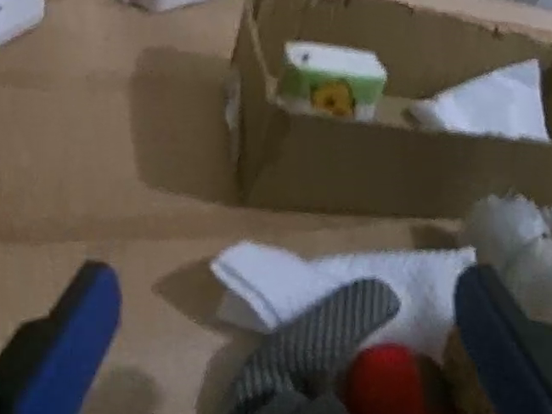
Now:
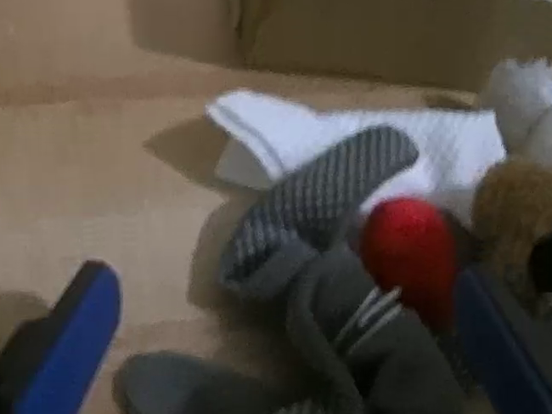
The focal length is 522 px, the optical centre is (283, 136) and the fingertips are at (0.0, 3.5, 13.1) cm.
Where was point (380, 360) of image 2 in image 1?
out of view
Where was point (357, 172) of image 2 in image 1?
[344, 327]
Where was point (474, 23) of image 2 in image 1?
[457, 164]
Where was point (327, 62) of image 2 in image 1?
[320, 202]
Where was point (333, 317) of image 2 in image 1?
out of view
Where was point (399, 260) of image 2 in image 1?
[377, 405]
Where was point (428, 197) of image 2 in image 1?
[407, 341]
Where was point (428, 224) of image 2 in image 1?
[404, 374]
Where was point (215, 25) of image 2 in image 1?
[215, 158]
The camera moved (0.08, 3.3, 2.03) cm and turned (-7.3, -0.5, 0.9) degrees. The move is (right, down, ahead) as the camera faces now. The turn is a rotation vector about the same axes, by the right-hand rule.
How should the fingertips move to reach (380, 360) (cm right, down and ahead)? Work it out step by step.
Match in image 1: out of view, so can't triangulate
Depth by eye ≈ 12.8 cm
Right of the camera ≈ 2.6 cm
Down from the camera ≈ 6.0 cm
Offset = (right, down, depth) - fingertips = (2.6, 6.0, 12.8) - (0.0, 3.5, 13.1) = (2.6, 2.5, -0.3) cm
Would the fingertips close on that exact spot? no
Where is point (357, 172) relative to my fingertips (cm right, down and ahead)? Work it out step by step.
Match in image 1: (344, 327)
Lens distortion: too large to triangulate
Depth by eye ≈ 16.2 cm
Right of the camera = (x - centre x) × depth / focal length = (357 - 283) × 16.2 / 522 = 2.3 cm
Down from the camera = (y - centre y) × depth / focal length = (172 - 136) × 16.2 / 522 = 1.1 cm
Offset = (right, down, depth) - fingertips = (2.3, 1.1, 16.2) - (0.0, 3.5, 13.1) = (2.3, -2.4, 3.1) cm
Would the fingertips close on that exact spot? no
